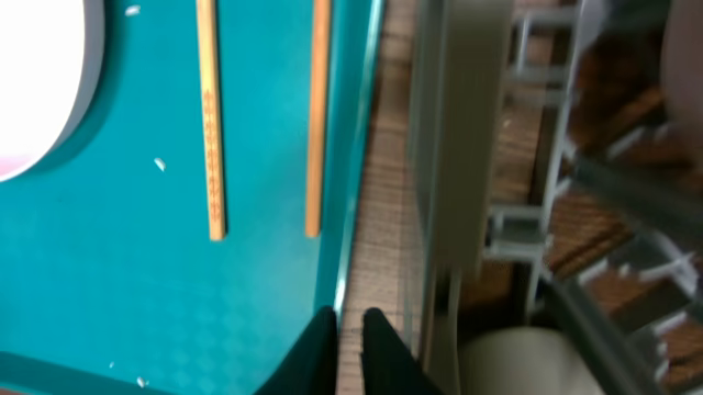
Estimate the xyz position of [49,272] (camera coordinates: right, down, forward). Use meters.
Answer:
(-0.184, 0.047, 0.217)

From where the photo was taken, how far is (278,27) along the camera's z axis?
0.15 meters

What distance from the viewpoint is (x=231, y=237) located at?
184mm

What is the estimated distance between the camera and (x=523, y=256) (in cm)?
15.4

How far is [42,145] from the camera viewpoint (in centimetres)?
17.9

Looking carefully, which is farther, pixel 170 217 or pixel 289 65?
pixel 170 217

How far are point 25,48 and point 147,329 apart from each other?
0.16 meters

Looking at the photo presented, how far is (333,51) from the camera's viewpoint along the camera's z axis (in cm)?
14.7

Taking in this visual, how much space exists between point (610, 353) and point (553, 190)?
0.07m

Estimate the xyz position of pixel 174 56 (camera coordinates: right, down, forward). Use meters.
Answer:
(-0.079, -0.063, 0.160)

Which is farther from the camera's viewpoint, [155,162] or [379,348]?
[155,162]

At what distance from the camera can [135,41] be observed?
0.530ft

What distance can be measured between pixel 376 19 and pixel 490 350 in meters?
0.15

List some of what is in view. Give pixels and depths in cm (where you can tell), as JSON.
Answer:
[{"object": "chopsticks", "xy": [211, 121], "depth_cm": 16.3}, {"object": "rack", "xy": [461, 165]}]

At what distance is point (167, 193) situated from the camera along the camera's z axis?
0.18 metres

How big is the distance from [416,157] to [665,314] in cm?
13.0

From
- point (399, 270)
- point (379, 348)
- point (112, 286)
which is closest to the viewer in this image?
point (379, 348)

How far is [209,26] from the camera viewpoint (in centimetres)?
15.0
